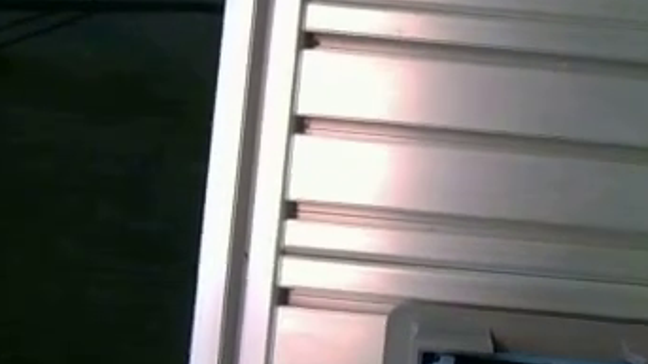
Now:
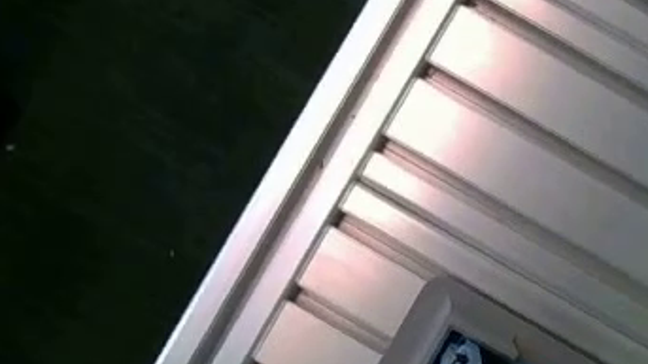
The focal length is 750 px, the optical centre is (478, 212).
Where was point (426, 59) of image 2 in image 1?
[294, 114]
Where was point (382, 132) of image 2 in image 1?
[286, 199]
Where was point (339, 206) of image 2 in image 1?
[277, 284]
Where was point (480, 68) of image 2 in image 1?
[349, 99]
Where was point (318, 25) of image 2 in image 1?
hidden
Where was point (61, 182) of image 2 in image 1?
out of view
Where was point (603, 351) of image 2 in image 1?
[579, 305]
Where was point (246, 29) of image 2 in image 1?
[160, 147]
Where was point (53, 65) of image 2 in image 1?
out of view
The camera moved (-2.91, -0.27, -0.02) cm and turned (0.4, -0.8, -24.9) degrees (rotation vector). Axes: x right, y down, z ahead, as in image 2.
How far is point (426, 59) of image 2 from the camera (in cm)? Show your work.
Match in image 1: (294, 114)
Lens distortion: small
Without the rotation = (294, 114) rotated by (-0.4, 0.8, 24.9) degrees = (362, 54)
Shift in x = 362 − 426 = -64 px
Pixels from centre = 362 − 478 = -116 px
Depth = (focal length × move right − pixels from centre × move ahead) ÷ shift = (750 × (-2.91) − (-116) × (-0.02)) ÷ (-64) = (-2182.5 − 2.32) ÷ (-64) = -2184.82 ÷ (-64) = 34.1 cm
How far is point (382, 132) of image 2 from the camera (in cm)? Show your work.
Match in image 1: (286, 199)
Lens distortion: small
Without the rotation = (286, 199) rotated by (-0.4, 0.8, 24.9) degrees = (319, 127)
Shift in x = 319 − 382 = -63 px
Pixels from centre = 319 − 478 = -159 px
Depth = (focal length × move right − pixels from centre × move ahead) ÷ shift = (750 × (-2.91) − (-159) × (-0.02)) ÷ (-63) = (-2182.5 − 3.18) ÷ (-63) = -2185.68 ÷ (-63) = 34.7 cm
